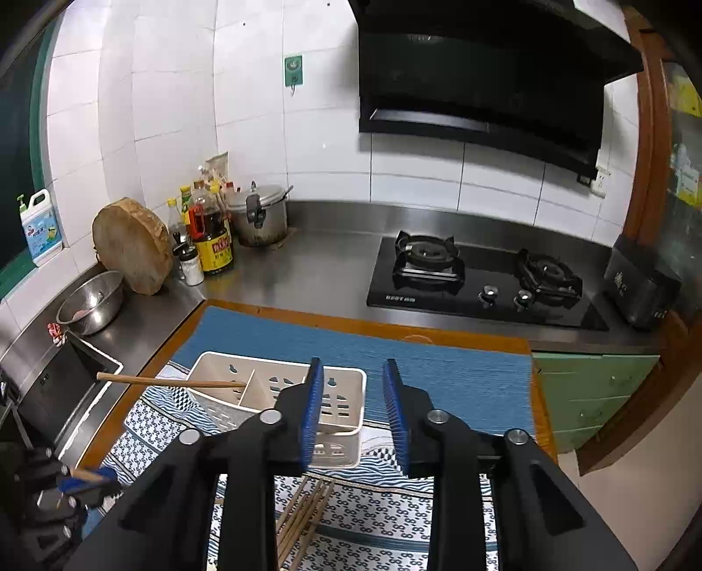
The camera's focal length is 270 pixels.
Q: Please determine whether the spot at (357, 126) is closer to the camera than the spot at (233, 319).
A: no
Q: Please determine whether the spot at (122, 309) is closer to the camera than the spot at (224, 85).
A: yes
Q: Please determine whether the spot at (453, 103) is closer to the camera than the spot at (532, 239).
A: yes
Q: What distance is the spot at (326, 512) from the camera at in millimeters?
A: 254 mm
Q: How far is the spot at (532, 239) to the spot at (357, 126) in millimeters?
A: 776 mm
